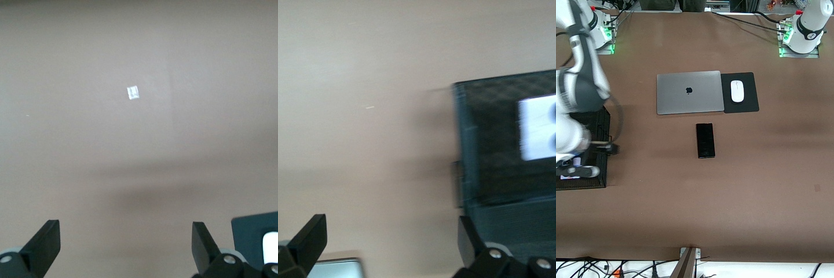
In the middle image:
Q1. Report the depth value at the lilac-white phone at pixel [552, 124]. Report lengths in centimetres. Tell me briefly.
A1. 38.4 centimeters from the camera.

Q2. Roughly how far is the spot at [400, 35] from the lilac-white phone at pixel [552, 124] in the actual scene, in centimetres? Tell me briefly.
A2. My estimate is 29.3 centimeters.

Q3. Taking 63 centimeters as the threshold, is the spot at [484, 137] beyond it from the camera? True or false?
A3. false

Q4. Ranking the spot at [410, 19] and the spot at [433, 235] by distance from the camera, which comes out farther? Tell me briefly.
A4. The spot at [433, 235].

Q5. Which of these is closer to the viewer: the spot at [383, 25] or the spot at [547, 251]? Tell me briefly.
A5. That would be the spot at [383, 25].

Q6. From the camera, how far is the spot at [400, 35], in centimetres? Tell me briefly.
A6. Estimated at 35.4 centimeters.

Q7. Camera-to-spot at [448, 172] range, in centimetres? Tell me briefly.
A7. Its depth is about 40.6 centimeters.

Q8. Report the point-to-point distance between the spot at [433, 235] and the spot at [547, 251]. Report lengths in centimetres. Tell me briefly.
A8. Close to 21.2 centimeters.

